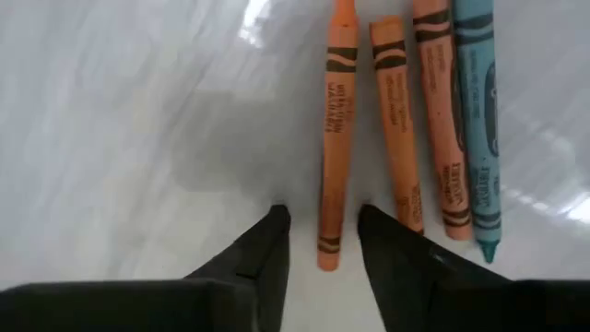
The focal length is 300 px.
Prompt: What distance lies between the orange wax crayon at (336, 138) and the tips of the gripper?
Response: Roughly 3.8 cm.

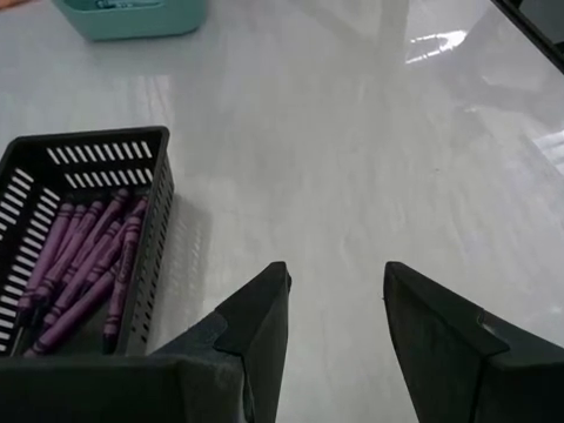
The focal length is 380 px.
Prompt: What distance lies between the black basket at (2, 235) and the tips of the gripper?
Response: Roughly 24.7 cm.

